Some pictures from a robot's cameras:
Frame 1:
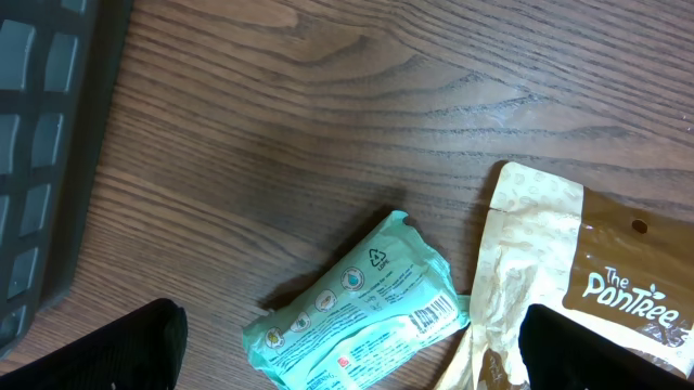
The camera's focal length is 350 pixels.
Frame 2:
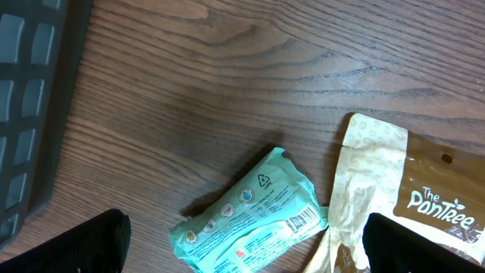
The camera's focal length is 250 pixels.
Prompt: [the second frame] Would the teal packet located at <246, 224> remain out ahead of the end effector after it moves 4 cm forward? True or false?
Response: true

